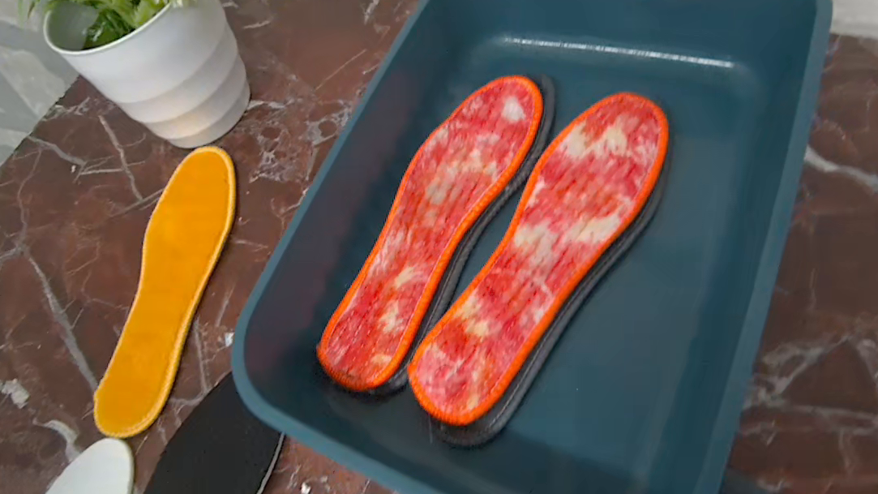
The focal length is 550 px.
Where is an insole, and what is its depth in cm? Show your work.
Location: (472, 156)
Endpoints: (342, 384), (518, 76)
Size in pixels = sqrt((518 - 342)**2 + (384 - 76)**2) = 355 px
Real size ~ 24.1 cm
Depth = focal length * real size / size in pixels = 550 * 24.1 / 355 = 37.3 cm
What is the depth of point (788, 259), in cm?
31.9
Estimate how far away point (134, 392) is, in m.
0.39
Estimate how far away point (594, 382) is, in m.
0.31
